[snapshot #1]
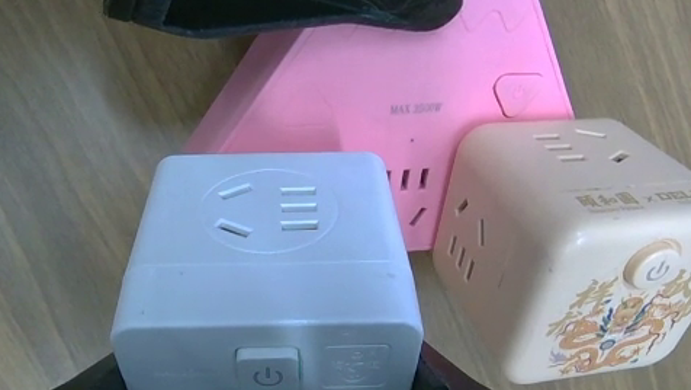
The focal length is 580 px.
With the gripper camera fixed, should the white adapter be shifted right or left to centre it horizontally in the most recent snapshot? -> left
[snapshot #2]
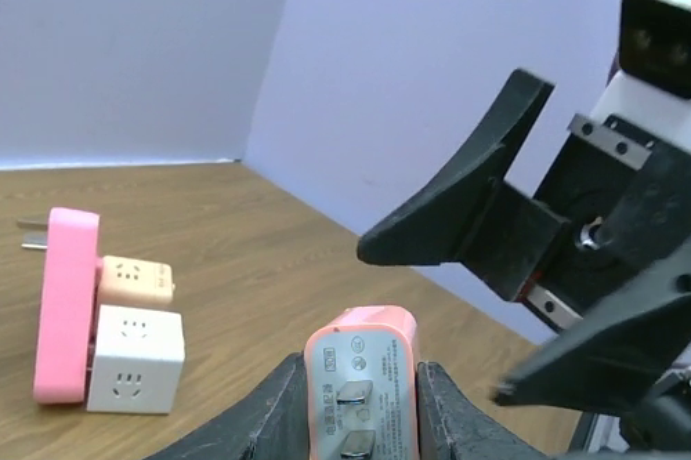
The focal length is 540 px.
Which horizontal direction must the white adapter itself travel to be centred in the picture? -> right
